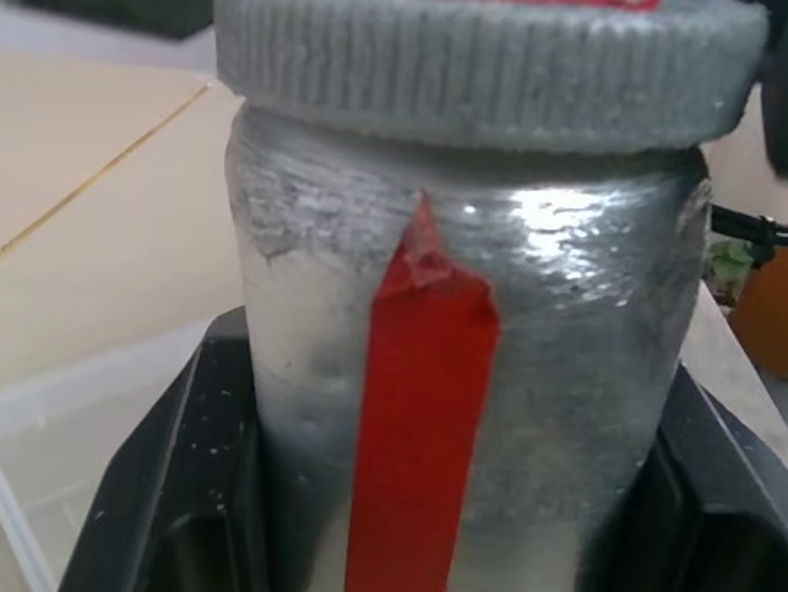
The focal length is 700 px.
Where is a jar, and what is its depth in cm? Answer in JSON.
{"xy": [463, 380], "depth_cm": 5.5}
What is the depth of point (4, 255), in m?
0.344
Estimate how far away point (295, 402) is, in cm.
6.3
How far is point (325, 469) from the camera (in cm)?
6.4
